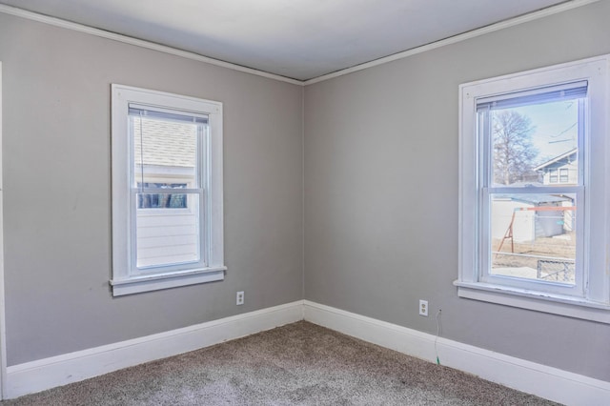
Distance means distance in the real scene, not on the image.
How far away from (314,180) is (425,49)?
5.18 ft

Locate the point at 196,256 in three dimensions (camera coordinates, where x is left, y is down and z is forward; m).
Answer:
(0.92, 0.46, 3.38)

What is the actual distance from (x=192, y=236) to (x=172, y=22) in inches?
64.9

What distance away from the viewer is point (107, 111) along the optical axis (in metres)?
2.83

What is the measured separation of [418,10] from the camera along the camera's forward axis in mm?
2488

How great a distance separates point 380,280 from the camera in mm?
3416

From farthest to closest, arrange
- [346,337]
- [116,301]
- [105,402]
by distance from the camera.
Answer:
[346,337]
[116,301]
[105,402]

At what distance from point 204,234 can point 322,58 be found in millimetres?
1810

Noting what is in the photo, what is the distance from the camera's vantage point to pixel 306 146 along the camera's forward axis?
13.3 feet

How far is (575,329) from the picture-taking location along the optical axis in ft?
7.82

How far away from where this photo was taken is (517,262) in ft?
8.90

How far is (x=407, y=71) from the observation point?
10.5 ft

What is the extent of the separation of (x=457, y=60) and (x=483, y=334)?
1.97m

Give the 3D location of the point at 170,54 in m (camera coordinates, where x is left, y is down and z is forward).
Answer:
(1.06, -1.17, 3.13)

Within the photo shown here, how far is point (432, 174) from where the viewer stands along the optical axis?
10.0 ft

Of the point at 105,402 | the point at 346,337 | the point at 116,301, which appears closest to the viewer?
the point at 105,402

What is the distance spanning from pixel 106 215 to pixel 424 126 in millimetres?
2469

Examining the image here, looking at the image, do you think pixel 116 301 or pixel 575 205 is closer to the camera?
pixel 575 205

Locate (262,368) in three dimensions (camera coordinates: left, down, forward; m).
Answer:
(0.31, 1.22, 2.94)

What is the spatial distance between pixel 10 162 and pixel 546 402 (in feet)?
11.8

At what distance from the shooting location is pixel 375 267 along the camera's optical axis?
3457 mm

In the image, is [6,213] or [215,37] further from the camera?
[215,37]
